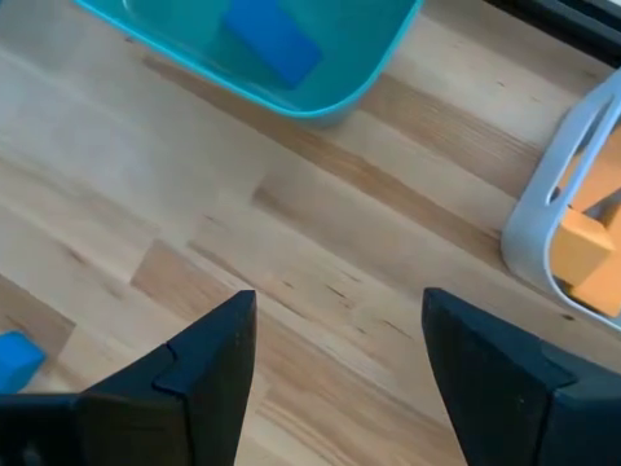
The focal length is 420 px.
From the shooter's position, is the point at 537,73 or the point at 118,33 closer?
the point at 537,73

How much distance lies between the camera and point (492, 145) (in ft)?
0.887

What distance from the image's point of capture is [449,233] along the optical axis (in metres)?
0.273

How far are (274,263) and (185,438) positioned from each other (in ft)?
0.723

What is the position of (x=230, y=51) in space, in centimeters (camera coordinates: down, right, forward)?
(-12.2, -5.3, 28.0)

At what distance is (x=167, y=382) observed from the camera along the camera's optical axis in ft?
0.201

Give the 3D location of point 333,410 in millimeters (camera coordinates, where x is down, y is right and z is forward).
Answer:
(118, 15, 277)

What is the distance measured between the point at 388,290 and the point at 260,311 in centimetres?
8.6

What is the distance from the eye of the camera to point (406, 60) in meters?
0.275

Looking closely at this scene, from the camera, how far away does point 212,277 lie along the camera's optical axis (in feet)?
0.932

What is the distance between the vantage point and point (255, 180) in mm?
282

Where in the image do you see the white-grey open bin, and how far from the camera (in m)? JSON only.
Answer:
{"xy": [582, 117], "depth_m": 0.227}

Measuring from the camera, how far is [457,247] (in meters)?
0.272

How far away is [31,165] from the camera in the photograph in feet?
0.964

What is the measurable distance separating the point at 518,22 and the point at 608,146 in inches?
3.76

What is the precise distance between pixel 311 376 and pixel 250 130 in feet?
0.556
